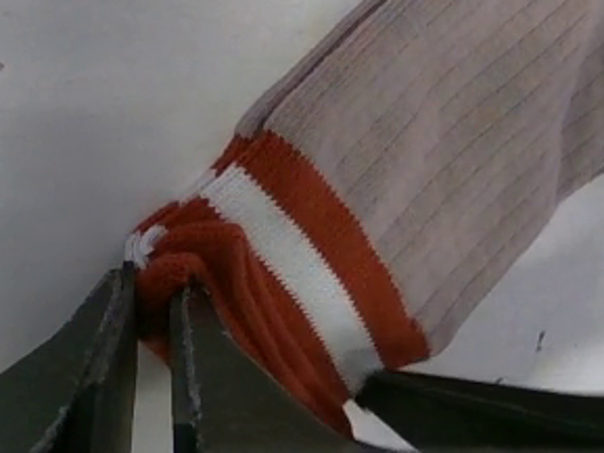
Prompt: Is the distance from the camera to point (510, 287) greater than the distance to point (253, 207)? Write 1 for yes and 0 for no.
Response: 1

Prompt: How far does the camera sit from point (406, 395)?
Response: 7.1 inches.

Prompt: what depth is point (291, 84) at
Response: 6.3 inches.

